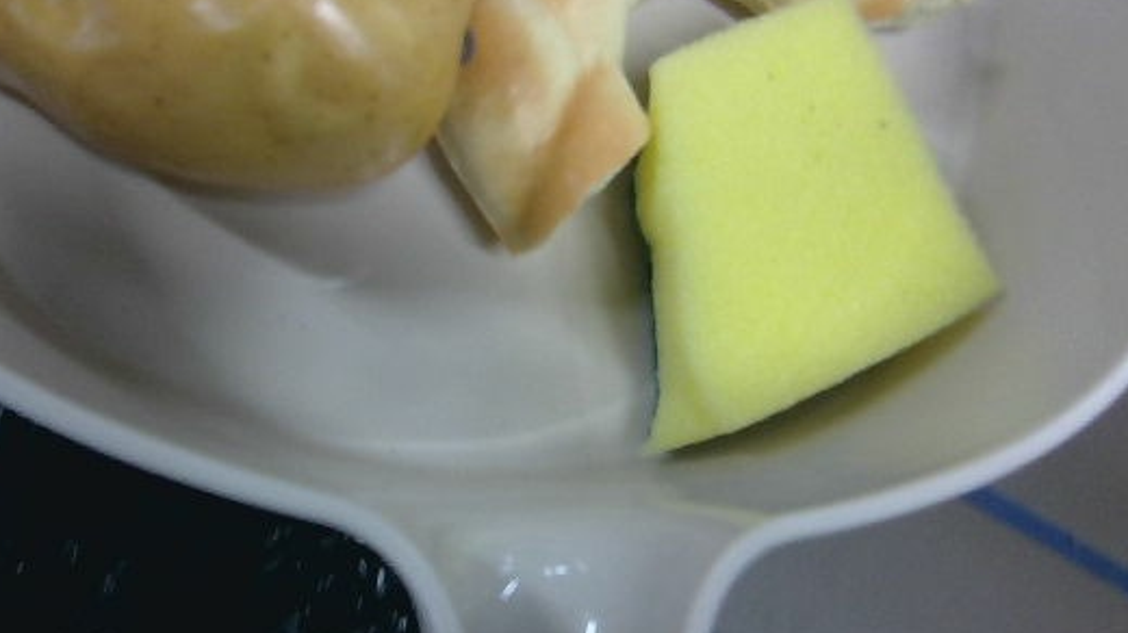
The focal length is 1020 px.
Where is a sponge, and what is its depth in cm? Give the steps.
Position in the image: (810, 237)
Opposite edges: (670, 57), (834, 384)
Span in the image = √((834 - 670)² + (384 - 57)²) = 366 px
Physical span ≈ 6.6 cm
Depth = focal length · physical span / span in the image = 1020 · 6.6 / 366 = 18.4 cm
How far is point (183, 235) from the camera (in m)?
0.18
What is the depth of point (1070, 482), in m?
0.40
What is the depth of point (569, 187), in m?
0.18
